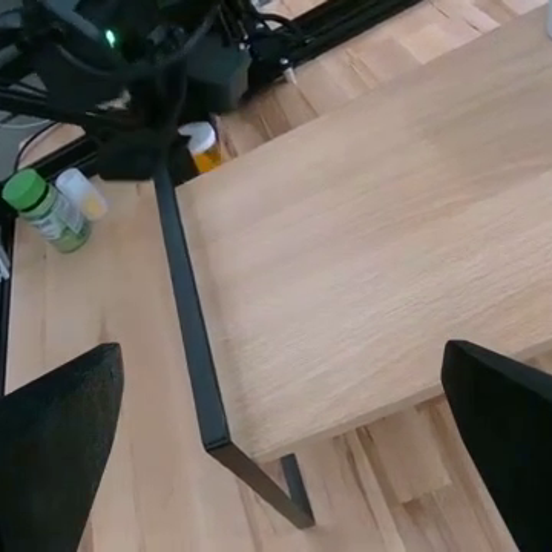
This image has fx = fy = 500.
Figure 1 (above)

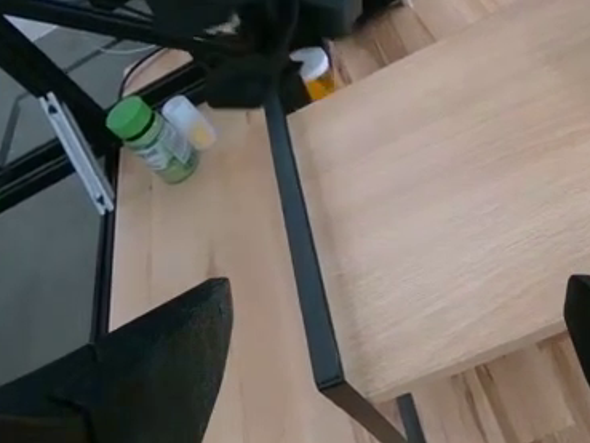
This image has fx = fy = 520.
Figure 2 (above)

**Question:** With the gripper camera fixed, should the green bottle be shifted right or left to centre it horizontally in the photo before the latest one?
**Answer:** right

